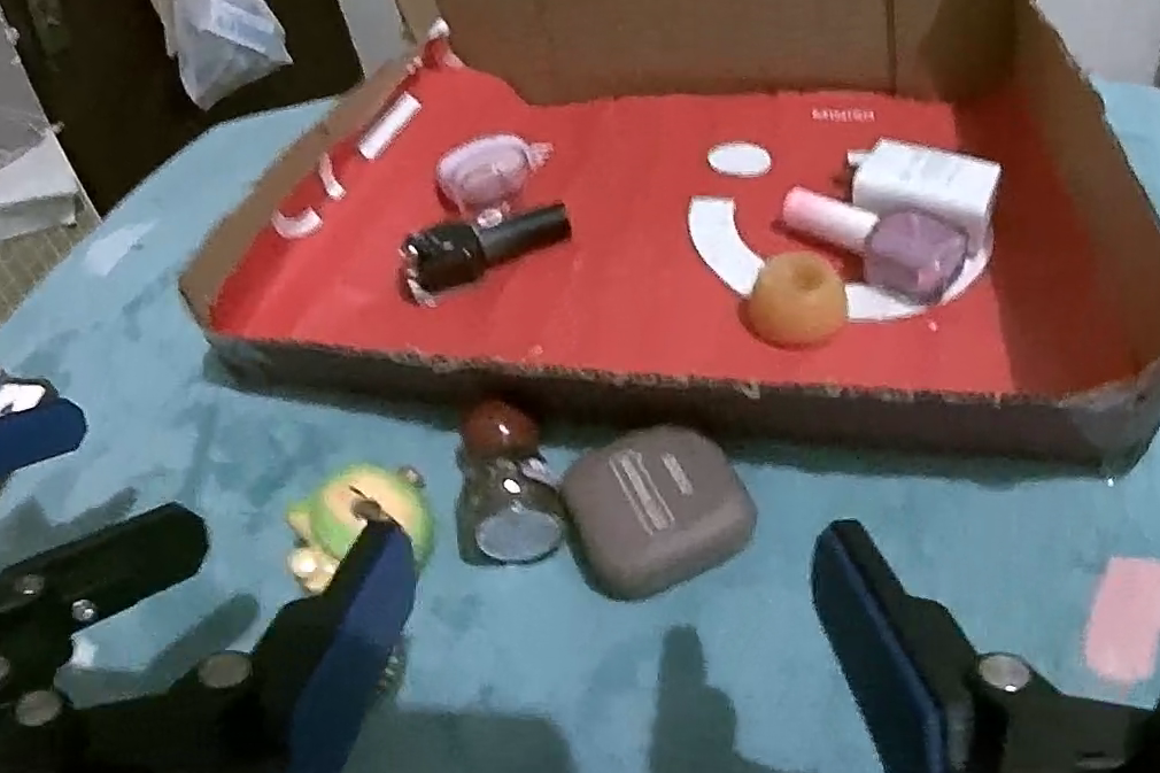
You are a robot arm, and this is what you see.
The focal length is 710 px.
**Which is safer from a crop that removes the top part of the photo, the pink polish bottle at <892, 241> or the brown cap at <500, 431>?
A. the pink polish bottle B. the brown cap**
B

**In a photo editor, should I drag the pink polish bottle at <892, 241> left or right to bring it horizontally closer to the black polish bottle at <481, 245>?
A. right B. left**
B

